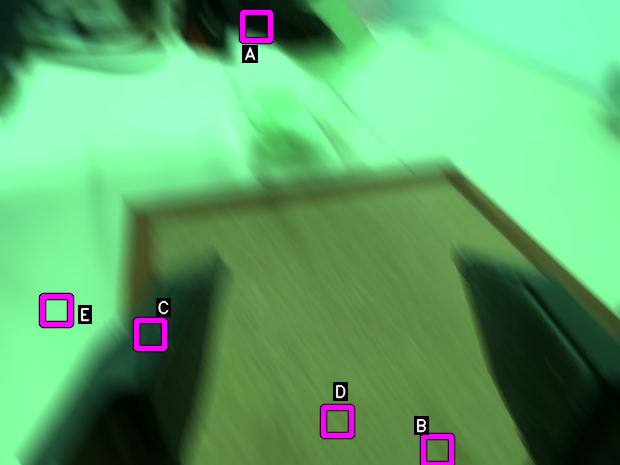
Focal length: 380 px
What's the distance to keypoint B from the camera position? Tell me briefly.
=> 17.4 centimeters.
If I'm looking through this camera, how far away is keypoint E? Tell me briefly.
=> Roughly 22.8 centimeters from the viewpoint.
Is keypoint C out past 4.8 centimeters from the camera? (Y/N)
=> Y
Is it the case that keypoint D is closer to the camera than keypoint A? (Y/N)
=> Y
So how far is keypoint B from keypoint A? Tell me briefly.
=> roughly 25.2 centimeters
